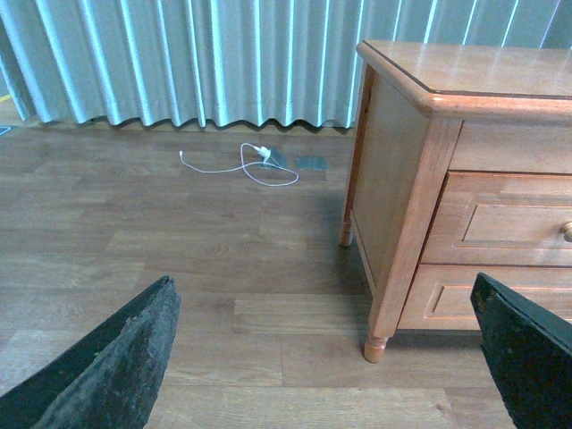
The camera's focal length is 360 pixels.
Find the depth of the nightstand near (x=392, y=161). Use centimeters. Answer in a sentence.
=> The distance from the camera to the nightstand near (x=392, y=161) is 52.9 cm.
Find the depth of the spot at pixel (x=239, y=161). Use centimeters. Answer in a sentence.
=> The distance from the camera to the spot at pixel (x=239, y=161) is 139.8 cm.
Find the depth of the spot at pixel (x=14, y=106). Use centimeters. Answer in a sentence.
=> The distance from the camera to the spot at pixel (x=14, y=106) is 161.5 cm.
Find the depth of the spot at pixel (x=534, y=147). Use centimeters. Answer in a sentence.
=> The distance from the camera to the spot at pixel (x=534, y=147) is 41.5 cm.
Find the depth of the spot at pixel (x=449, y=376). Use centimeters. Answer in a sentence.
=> The distance from the camera to the spot at pixel (x=449, y=376) is 65.8 cm.
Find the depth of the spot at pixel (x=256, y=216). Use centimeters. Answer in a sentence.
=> The distance from the camera to the spot at pixel (x=256, y=216) is 108.2 cm.
